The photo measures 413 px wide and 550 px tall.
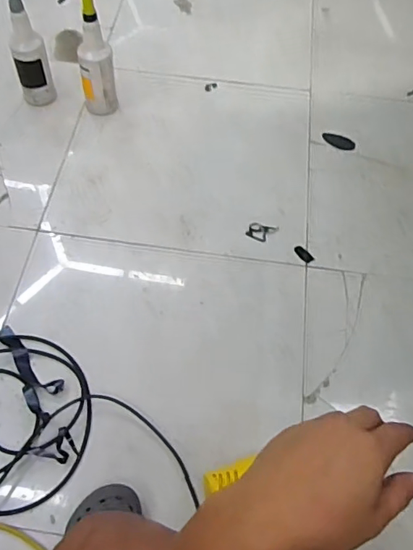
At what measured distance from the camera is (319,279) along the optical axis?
1.08 metres

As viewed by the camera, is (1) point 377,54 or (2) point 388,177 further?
(1) point 377,54

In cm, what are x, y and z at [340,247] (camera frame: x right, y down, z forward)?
(30.0, -5.9, 113.4)

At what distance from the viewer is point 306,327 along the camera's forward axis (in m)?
1.02

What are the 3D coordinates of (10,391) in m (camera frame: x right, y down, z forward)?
(-0.370, 0.220, 0.895)

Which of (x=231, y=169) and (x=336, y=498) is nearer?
(x=336, y=498)

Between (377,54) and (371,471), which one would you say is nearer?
(371,471)

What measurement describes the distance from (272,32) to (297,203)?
2.294 feet

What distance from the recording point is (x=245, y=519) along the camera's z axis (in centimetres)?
27.7

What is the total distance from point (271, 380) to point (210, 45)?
1.07 metres

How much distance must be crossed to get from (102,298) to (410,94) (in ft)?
3.55

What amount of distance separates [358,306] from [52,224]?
2.299 feet

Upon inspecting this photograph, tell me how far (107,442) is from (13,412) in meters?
0.19

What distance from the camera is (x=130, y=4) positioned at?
1638mm

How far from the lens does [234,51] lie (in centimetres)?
153.4

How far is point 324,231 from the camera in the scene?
1.16 metres

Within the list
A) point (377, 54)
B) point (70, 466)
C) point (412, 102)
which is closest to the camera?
point (70, 466)

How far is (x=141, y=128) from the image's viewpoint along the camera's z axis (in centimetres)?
133.3

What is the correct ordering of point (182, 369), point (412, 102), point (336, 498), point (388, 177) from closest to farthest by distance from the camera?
point (336, 498) < point (182, 369) < point (388, 177) < point (412, 102)

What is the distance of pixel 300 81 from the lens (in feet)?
4.86

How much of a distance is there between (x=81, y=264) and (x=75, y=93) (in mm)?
579

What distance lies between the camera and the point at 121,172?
1.22 meters

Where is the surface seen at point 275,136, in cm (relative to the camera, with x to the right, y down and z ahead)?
(18.1, -36.4, 135.7)
